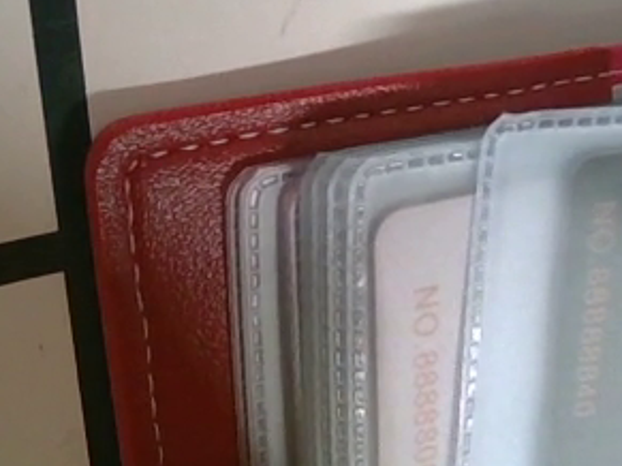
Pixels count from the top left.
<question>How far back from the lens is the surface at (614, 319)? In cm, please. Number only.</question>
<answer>10</answer>
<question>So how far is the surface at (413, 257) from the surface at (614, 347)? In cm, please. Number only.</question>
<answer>3</answer>
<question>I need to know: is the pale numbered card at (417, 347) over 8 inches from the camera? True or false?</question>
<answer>false</answer>
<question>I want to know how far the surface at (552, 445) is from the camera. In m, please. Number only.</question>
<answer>0.10</answer>
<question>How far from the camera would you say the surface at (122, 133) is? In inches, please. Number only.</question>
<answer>3</answer>
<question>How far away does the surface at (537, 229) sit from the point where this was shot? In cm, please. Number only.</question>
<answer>9</answer>
